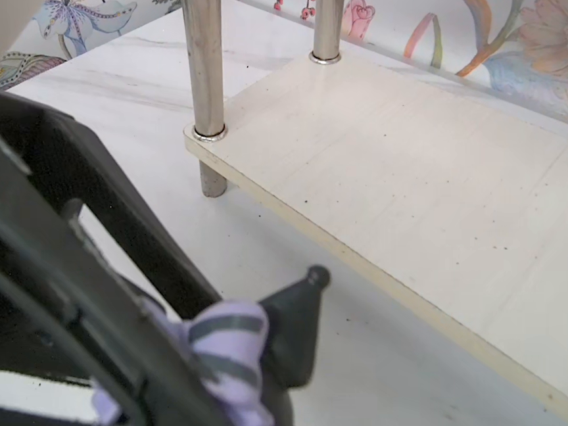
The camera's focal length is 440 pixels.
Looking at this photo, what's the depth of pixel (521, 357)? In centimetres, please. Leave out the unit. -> 26.1
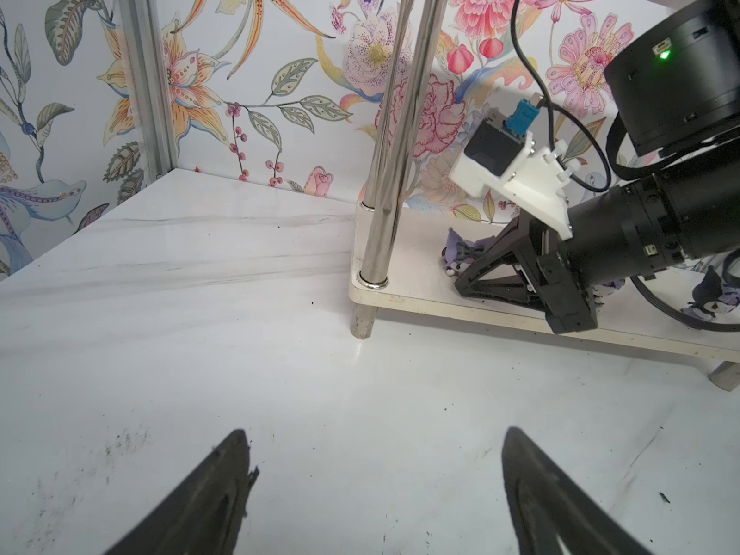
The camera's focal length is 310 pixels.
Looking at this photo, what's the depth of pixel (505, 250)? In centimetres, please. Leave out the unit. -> 23.7
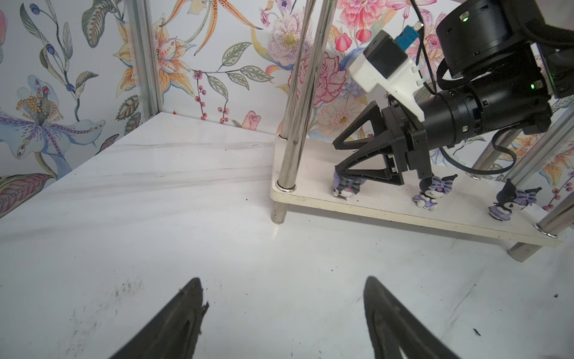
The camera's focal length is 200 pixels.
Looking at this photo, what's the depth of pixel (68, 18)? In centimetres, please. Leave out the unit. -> 33.6
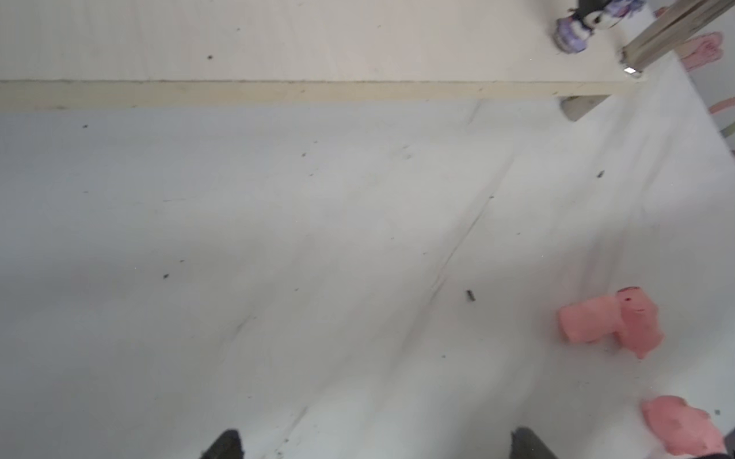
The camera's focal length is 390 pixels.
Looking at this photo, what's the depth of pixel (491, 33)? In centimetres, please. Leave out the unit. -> 26.6
